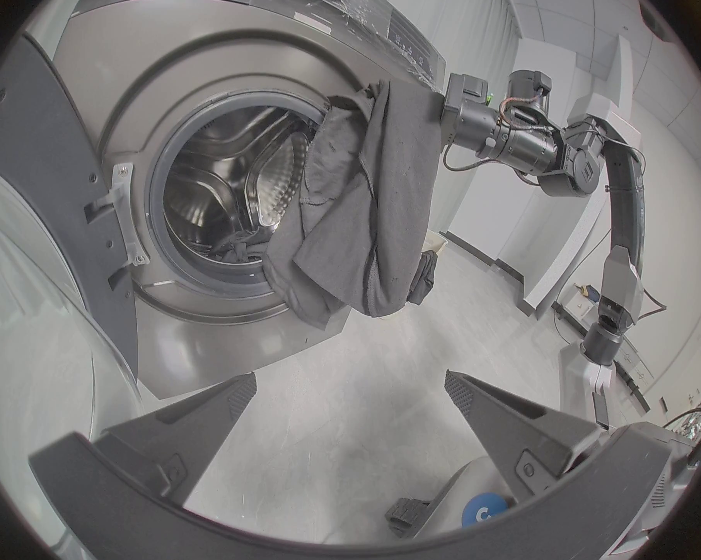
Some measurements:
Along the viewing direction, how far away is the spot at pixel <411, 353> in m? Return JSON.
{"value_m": 0.754}
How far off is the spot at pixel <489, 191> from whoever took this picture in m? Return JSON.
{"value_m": 1.875}
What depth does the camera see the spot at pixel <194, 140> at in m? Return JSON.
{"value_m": 0.318}
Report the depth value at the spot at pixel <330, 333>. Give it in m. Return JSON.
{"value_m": 0.651}
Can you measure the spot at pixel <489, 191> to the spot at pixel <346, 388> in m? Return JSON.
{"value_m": 2.441}
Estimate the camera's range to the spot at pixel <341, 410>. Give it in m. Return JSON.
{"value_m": 0.507}
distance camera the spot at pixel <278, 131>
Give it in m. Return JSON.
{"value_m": 0.434}
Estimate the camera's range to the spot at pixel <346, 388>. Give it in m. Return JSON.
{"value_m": 0.565}
